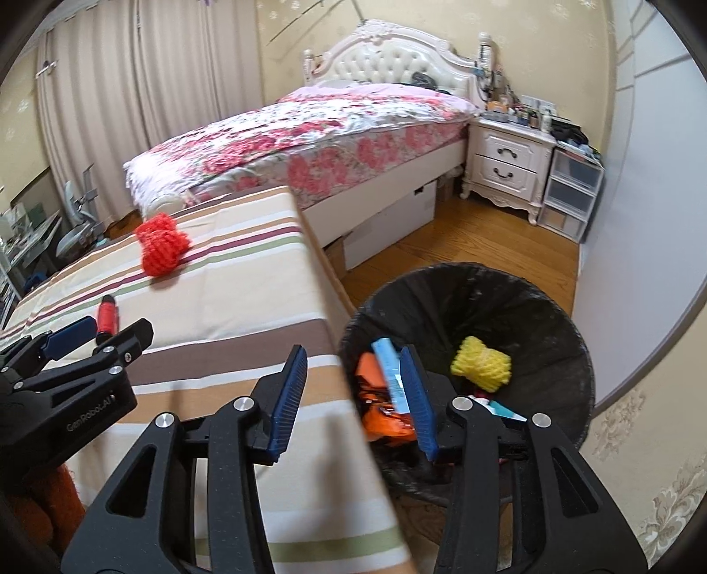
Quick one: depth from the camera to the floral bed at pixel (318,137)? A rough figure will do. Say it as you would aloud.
Twenty-eight inches.

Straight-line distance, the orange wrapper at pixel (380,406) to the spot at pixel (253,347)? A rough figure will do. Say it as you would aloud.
Five inches.

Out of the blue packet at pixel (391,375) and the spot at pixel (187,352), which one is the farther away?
The blue packet at pixel (391,375).

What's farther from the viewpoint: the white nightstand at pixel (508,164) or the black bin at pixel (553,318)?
The white nightstand.

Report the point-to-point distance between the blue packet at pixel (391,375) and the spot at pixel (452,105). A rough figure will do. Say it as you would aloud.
Fifty-eight inches.

